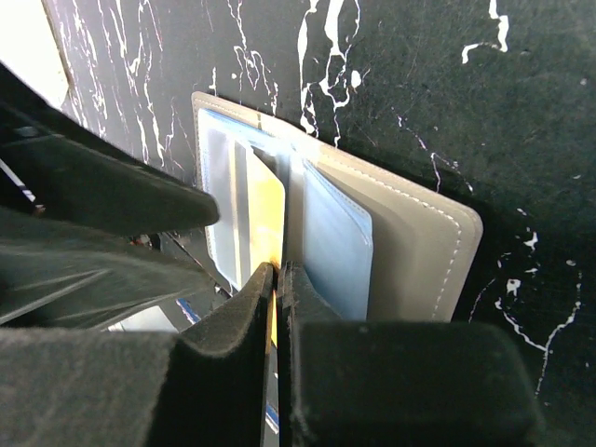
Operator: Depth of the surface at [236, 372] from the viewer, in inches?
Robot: 2.4 inches.
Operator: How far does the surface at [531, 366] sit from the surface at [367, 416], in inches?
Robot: 0.6 inches.
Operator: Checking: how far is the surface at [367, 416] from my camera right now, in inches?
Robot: 1.1 inches.
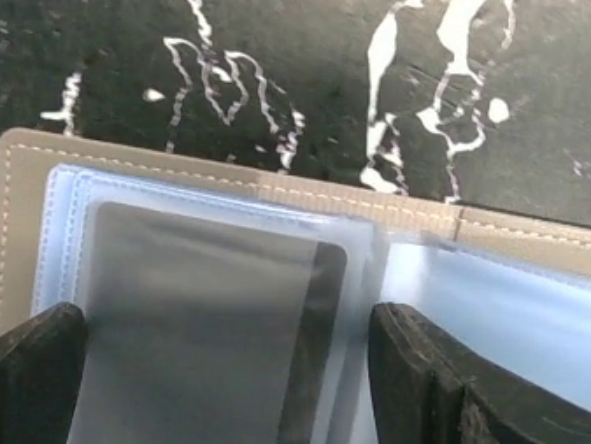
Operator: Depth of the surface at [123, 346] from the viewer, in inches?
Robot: 6.1 inches.
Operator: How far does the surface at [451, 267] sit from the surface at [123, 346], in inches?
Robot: 3.0 inches.
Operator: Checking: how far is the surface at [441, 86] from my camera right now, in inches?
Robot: 5.7 inches.
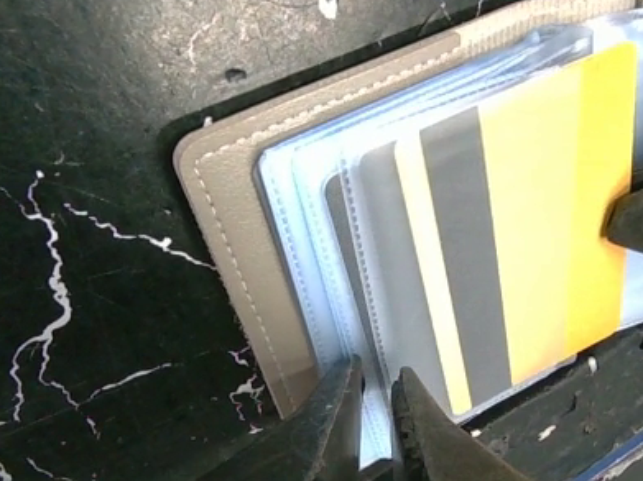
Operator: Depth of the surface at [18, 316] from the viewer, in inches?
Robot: 4.5 inches.
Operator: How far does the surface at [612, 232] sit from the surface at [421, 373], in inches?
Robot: 2.2 inches.
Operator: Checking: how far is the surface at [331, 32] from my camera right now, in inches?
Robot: 4.6 inches.
